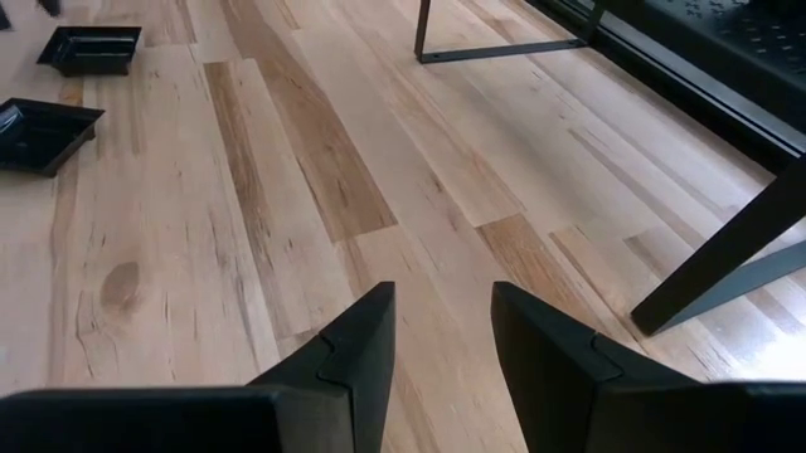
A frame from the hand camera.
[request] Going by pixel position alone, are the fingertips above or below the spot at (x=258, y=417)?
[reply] above
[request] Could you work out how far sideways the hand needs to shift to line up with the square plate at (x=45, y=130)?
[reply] left 25.6 centimetres
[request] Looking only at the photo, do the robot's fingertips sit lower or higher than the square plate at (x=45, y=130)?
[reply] lower
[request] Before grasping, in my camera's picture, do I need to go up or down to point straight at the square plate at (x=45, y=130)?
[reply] up
